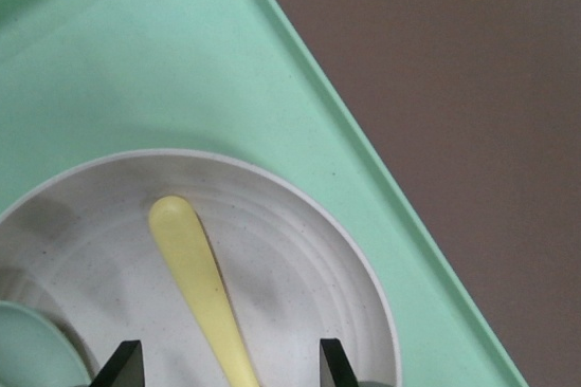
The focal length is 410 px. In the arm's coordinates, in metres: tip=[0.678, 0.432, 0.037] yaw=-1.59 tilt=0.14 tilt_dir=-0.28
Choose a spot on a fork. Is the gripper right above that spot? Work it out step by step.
Fork: at (219, 319)
Going straight down, the gripper lands at: (232, 340)
Error right in the picture ~ -0.005 m
Error up in the picture ~ 0.010 m
Picture right, in the arm's axes = (cos(yaw), sin(yaw)) = (cos(-1.59), sin(-1.59)) = (-0.019, -1.000)
Picture up, in the arm's axes = (-sin(yaw), cos(yaw)) = (1.000, -0.019)
Move = error right * picture right + error up * picture up = -0.005 * (-0.019, -1.000) + 0.010 * (1.000, -0.019) = (0.010, 0.005) m
Target = tip + move = (0.678, 0.432) + (0.010, 0.005) = (0.688, 0.437) m
Distance to move = sqrt(0.010**2 + 0.005**2) = 0.011 m
Lined up (within 0.02 m)? 0.011 < 0.02, so yes
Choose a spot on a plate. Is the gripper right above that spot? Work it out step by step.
Plate: at (341, 273)
Going straight down, the gripper lands at: (232, 340)
Error right in the picture ~ 0.051 m
Error up in the picture ~ 0.030 m
Picture right, in the arm's axes = (cos(yaw), sin(yaw)) = (cos(-1.59), sin(-1.59)) = (-0.019, -1.000)
Picture up, in the arm's axes = (-sin(yaw), cos(yaw)) = (1.000, -0.019)
Move = error right * picture right + error up * picture up = 0.051 * (-0.019, -1.000) + 0.030 * (1.000, -0.019) = (0.029, -0.052) m
Target = tip + move = (0.678, 0.432) + (0.029, -0.052) = (0.707, 0.380) m
Distance to move = sqrt(0.029**2 + (-0.052)**2) = 0.060 m
Lined up (within 0.02 m)? 0.060 >= 0.02, so no
